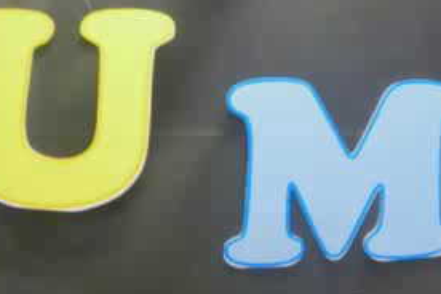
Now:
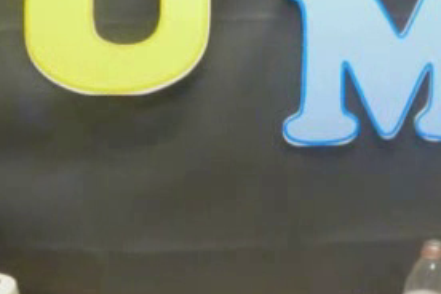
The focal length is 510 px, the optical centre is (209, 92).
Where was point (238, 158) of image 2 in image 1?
[176, 276]
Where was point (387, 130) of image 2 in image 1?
[334, 251]
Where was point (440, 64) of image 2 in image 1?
[391, 185]
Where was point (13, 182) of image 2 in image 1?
out of view
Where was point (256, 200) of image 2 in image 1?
out of view
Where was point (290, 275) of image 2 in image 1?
out of view
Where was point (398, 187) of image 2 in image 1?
out of view
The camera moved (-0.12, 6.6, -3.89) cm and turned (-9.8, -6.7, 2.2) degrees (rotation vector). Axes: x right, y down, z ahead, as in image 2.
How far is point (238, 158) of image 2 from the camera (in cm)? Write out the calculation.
Match in image 1: (176, 276)
Lens distortion: too large to triangulate
Depth by eye ≈ 75.5 cm
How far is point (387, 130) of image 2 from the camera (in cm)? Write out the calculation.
Match in image 1: (334, 251)
Lens distortion: too large to triangulate
Depth by eye ≈ 73.6 cm
